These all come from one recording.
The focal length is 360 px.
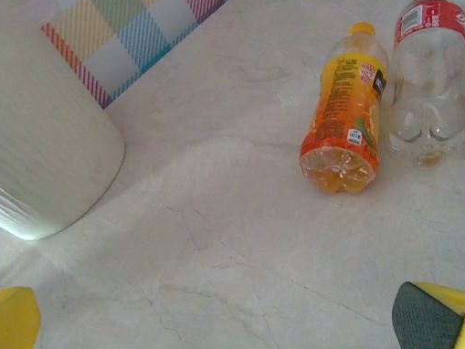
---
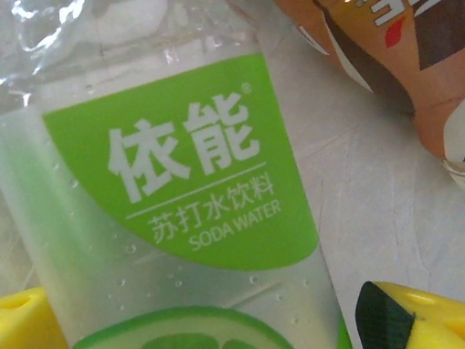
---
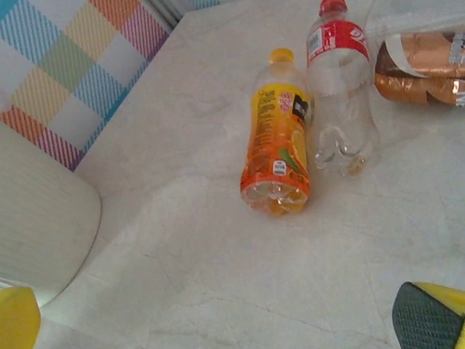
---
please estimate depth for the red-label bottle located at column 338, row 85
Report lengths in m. 0.339 m
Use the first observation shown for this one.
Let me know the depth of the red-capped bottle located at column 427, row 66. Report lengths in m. 0.313 m
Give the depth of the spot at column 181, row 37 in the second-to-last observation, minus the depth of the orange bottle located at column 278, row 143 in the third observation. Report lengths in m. -0.273 m
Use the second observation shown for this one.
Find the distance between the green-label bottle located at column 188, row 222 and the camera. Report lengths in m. 0.061 m
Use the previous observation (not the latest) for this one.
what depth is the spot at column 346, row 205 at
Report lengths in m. 0.139 m
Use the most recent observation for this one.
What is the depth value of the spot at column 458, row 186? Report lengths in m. 0.284 m
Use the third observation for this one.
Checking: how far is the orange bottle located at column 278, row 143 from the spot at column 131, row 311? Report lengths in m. 0.257 m
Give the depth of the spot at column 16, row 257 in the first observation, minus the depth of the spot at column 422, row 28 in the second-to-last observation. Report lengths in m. 0.391 m
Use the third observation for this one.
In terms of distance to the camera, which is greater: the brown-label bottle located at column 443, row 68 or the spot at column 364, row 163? the spot at column 364, row 163
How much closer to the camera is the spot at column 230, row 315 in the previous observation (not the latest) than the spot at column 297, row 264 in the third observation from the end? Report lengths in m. 0.239 m
